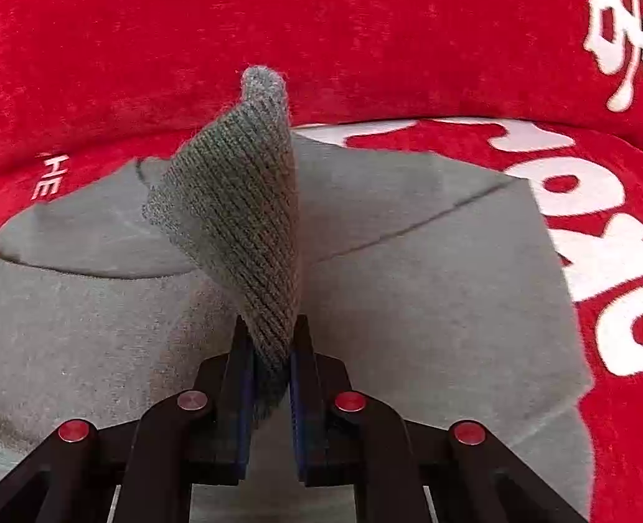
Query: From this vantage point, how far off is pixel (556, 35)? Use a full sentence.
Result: Pixel (556, 35) has a depth from the camera of 0.204 metres.
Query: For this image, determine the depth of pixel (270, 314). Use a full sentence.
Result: Seen from the camera, pixel (270, 314) lies at a depth of 0.103 metres.
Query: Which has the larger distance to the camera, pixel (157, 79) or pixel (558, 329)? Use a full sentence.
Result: Seen from the camera, of pixel (157, 79) and pixel (558, 329) the further one is pixel (157, 79).
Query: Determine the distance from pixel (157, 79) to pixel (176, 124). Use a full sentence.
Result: The direct distance between pixel (157, 79) and pixel (176, 124) works out to 0.051 metres.
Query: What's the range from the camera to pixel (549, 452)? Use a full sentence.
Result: The distance between the lens and pixel (549, 452) is 0.156 metres.
